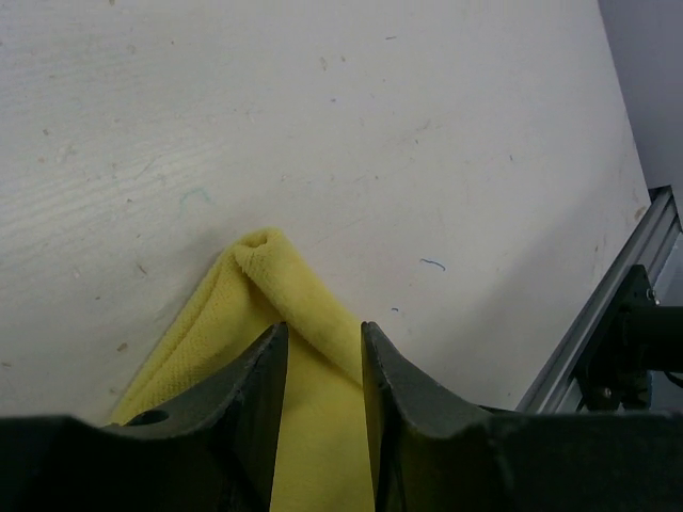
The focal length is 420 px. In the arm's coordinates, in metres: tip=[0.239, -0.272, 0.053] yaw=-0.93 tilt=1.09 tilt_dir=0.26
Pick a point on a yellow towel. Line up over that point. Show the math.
Yellow towel: pixel (259, 285)
Where the gripper would land: (264, 324)
Offset right in the picture: about -0.012 m
Offset up in the picture: about 0.016 m
Picture right, in the arm's axes = (cos(yaw), sin(yaw)) = (cos(-0.93), sin(-0.93)) = (0.598, -0.802)
Picture up, in the arm's axes = (-sin(yaw), cos(yaw)) = (0.802, 0.598)
Move = offset right * picture right + offset up * picture up = -0.012 * (0.598, -0.802) + 0.016 * (0.802, 0.598) = (0.006, 0.019) m
Goal = tip + move = (0.239, -0.272) + (0.006, 0.019) = (0.245, -0.253) m
Distance to move = sqrt(0.006^2 + 0.019^2) = 0.01992 m
Already lined up (within 0.02 m)? 0.01992 < 0.02, so yes
